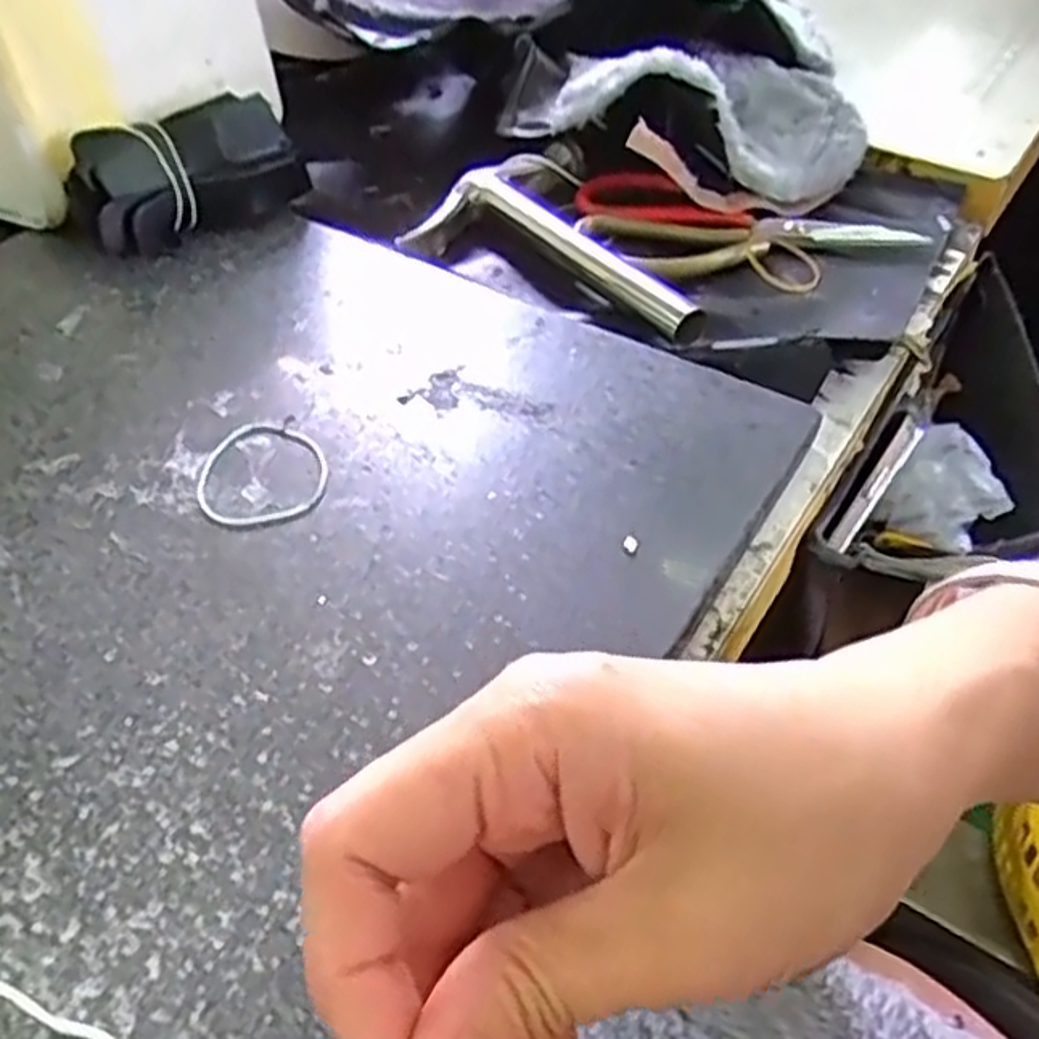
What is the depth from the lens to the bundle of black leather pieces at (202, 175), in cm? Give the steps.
Edge pixels: (70, 211), (298, 152)
Actual span across the view ≈ 12.0 cm
Span in the image = √((298 − 70)² + (211 − 152)²) = 236 px
Focal length ≈ 990 px
Depth = focal length × actual span / span in the image = 990 × 12.0 / 236 = 50.3 cm
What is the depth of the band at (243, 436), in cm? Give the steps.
Edge pixels: (197, 476), (328, 476)
Actual span across the view ≈ 5.1 cm
Span in the image = 328 − 197 = 131 px
Depth = focal length × actual span / span in the image = 990 × 5.1 / 131 = 38.5 cm
